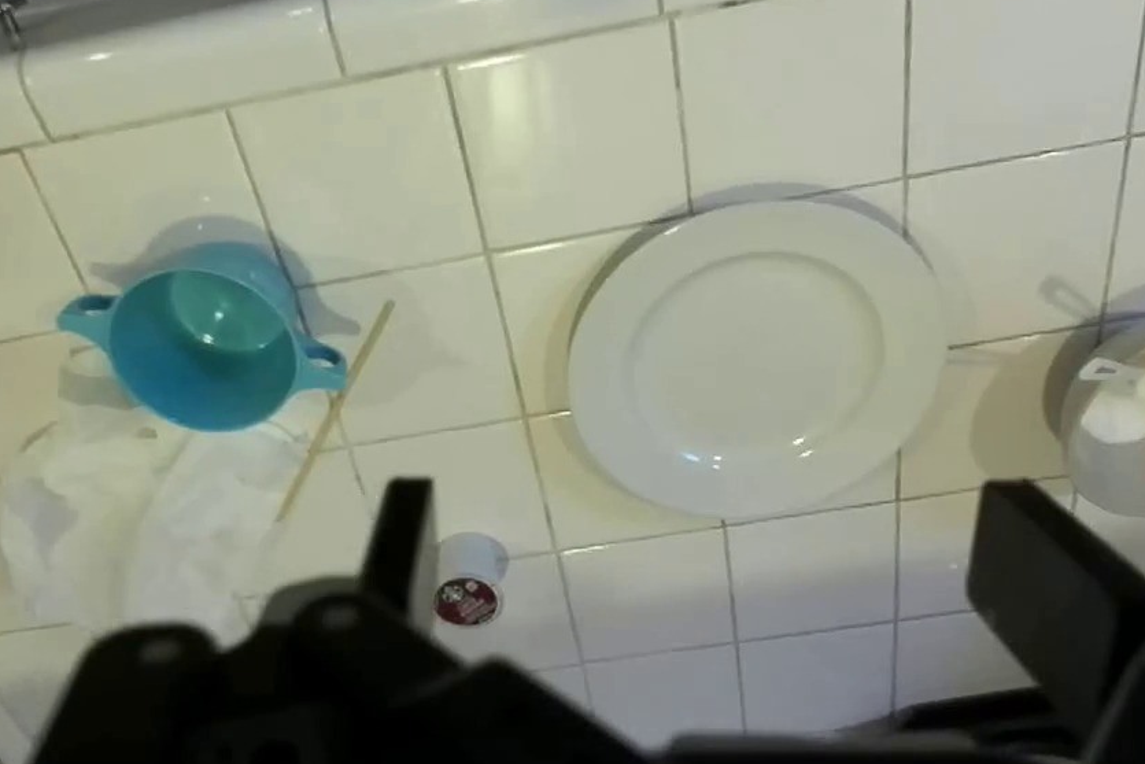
The white plate near [760, 357] is the destination. Which way should the thin stick near [333, 414] be pushed: left or right?
=> right
At a 400 millimetres opening, is the white plate near [760, 357] too wide for the gripper fingers? Reply YES or NO.
=> NO
